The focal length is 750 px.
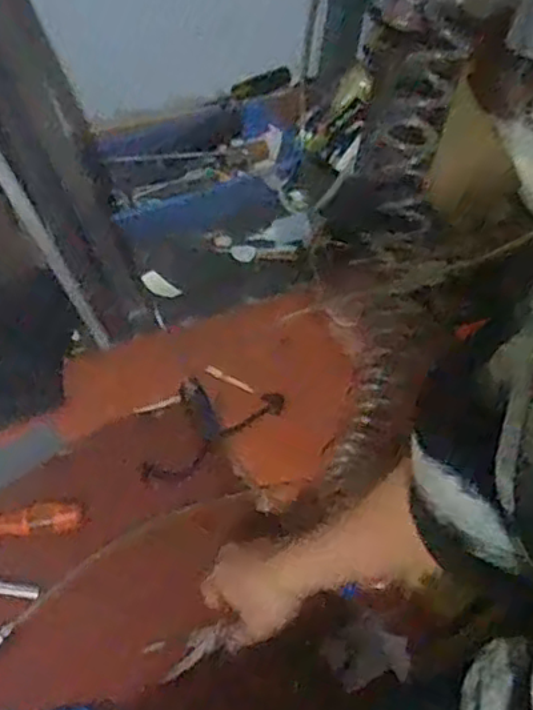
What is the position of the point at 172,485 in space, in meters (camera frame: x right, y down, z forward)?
(-0.108, 0.147, 0.823)

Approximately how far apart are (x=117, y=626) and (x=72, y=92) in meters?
0.684

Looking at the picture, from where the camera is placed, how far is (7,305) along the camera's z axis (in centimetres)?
89.1

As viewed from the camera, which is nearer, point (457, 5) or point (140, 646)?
point (140, 646)

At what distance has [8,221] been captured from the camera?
0.866 meters

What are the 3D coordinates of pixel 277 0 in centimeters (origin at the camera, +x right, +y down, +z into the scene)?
(0.8, -49.4, 110.0)

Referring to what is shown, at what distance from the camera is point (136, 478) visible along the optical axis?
2.672ft

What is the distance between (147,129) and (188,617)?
26.93 inches

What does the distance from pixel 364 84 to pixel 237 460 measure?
58.7 cm

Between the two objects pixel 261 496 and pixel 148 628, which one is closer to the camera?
pixel 148 628

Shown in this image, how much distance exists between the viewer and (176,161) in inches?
43.03

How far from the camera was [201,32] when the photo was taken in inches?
42.20

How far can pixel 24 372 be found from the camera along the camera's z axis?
902mm

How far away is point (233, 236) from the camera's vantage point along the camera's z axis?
41.96 inches

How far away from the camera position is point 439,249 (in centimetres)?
119.6

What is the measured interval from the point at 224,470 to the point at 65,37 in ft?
1.907

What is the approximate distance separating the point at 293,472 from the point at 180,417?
0.143 metres

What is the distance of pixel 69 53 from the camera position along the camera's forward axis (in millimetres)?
970

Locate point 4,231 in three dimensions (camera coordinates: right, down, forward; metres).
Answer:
(-0.311, -0.144, 0.864)

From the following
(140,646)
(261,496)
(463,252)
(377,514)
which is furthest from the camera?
(463,252)

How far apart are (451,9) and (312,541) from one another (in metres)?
0.592

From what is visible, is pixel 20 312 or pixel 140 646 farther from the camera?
pixel 20 312

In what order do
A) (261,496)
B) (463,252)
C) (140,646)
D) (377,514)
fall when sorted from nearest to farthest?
(377,514)
(140,646)
(261,496)
(463,252)
